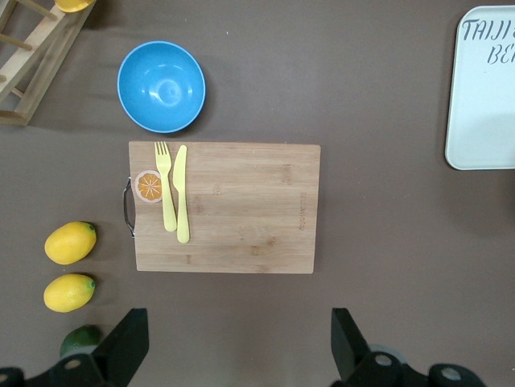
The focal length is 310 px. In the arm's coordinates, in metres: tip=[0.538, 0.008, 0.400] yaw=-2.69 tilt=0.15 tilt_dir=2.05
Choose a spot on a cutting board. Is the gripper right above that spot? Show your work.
Cutting board: pixel (253, 193)
Spot straight below the gripper: (253, 180)
Offset right in the image: about -0.001 m
Offset up in the image: about -0.023 m
Image right, in the arm's axes = (cos(yaw), sin(yaw)) = (cos(-2.69), sin(-2.69)) = (-0.900, -0.436)
Image up, in the arm's axes = (-sin(yaw), cos(yaw)) = (0.436, -0.900)
Move = offset right * image right + offset up * image up = -0.001 * (-0.900, -0.436) + (-0.023) * (0.436, -0.900) = (-0.009, 0.021) m
New position = tip + move = (0.538, 0.008) + (-0.009, 0.021) = (0.529, 0.029) m
Distance to move = sqrt((-0.009)^2 + 0.021^2) = 0.023 m
Lined up (within 0.02 m)? 0.023 >= 0.02, so no
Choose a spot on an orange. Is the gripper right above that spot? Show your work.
Orange: pixel (149, 179)
Spot straight below the gripper: (253, 180)
Offset right in the image: about -0.181 m
Offset up in the image: about 0.005 m
Image right, in the arm's axes = (cos(yaw), sin(yaw)) = (cos(-2.69), sin(-2.69)) = (-0.900, -0.436)
Image up, in the arm's axes = (-sin(yaw), cos(yaw)) = (0.436, -0.900)
Move = offset right * image right + offset up * image up = -0.181 * (-0.900, -0.436) + 0.005 * (0.436, -0.900) = (0.165, 0.074) m
New position = tip + move = (0.538, 0.008) + (0.165, 0.074) = (0.703, 0.082) m
Distance to move = sqrt(0.165^2 + 0.074^2) = 0.181 m
Lined up (within 0.02 m)? 0.181 >= 0.02, so no
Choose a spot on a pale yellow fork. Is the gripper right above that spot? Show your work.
Pale yellow fork: pixel (163, 160)
Spot straight below the gripper: (253, 180)
Offset right in the image: about -0.153 m
Offset up in the image: about 0.038 m
Image right, in the arm's axes = (cos(yaw), sin(yaw)) = (cos(-2.69), sin(-2.69)) = (-0.900, -0.436)
Image up, in the arm's axes = (-sin(yaw), cos(yaw)) = (0.436, -0.900)
Move = offset right * image right + offset up * image up = -0.153 * (-0.900, -0.436) + 0.038 * (0.436, -0.900) = (0.154, 0.033) m
New position = tip + move = (0.538, 0.008) + (0.154, 0.033) = (0.692, 0.041) m
Distance to move = sqrt(0.154^2 + 0.033^2) = 0.157 m
Lined up (within 0.02 m)? 0.157 >= 0.02, so no
